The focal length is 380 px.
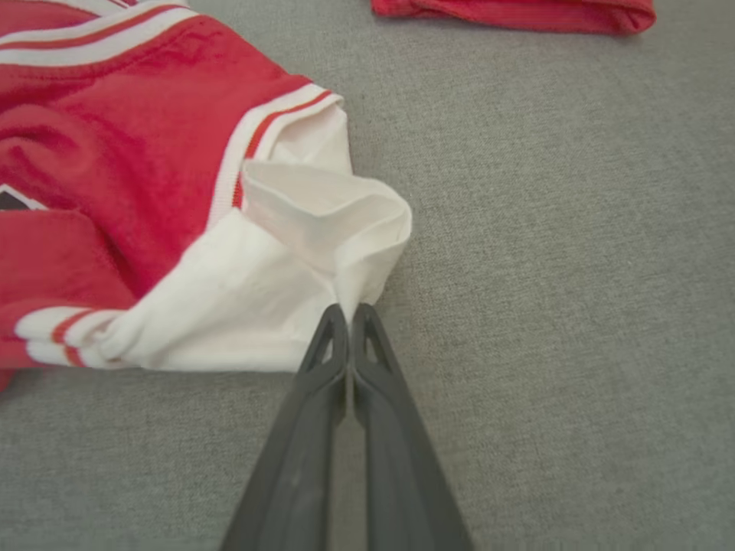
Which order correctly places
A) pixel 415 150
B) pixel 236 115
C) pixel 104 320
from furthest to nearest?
pixel 415 150 → pixel 236 115 → pixel 104 320

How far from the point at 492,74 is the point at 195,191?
5.77 inches

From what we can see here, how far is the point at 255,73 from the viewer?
156mm

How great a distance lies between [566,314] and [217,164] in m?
0.130

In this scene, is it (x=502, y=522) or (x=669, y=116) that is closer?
(x=502, y=522)

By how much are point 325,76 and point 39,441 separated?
0.195 metres

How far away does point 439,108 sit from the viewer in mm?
171

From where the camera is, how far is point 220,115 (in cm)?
13.7

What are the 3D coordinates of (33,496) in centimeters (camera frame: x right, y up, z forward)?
(-10.7, -7.1, 11.3)

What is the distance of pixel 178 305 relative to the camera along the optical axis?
9.1 cm

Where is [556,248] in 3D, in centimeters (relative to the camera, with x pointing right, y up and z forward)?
(6.7, 1.0, 13.5)

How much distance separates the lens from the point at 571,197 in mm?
143

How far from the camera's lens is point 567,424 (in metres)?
0.111

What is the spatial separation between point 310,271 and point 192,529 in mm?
83

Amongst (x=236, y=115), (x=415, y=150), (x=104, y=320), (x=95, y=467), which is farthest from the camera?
(x=415, y=150)

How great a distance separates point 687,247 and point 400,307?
4.09 inches

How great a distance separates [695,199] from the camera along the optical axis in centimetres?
14.0

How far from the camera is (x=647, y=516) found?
3.99 inches

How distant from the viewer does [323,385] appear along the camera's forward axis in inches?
2.92

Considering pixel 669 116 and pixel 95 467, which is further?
pixel 669 116

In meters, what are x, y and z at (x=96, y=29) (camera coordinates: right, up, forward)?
(-0.110, 0.100, 0.144)

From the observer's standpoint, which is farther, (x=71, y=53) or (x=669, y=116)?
(x=669, y=116)

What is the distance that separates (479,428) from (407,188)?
0.091m
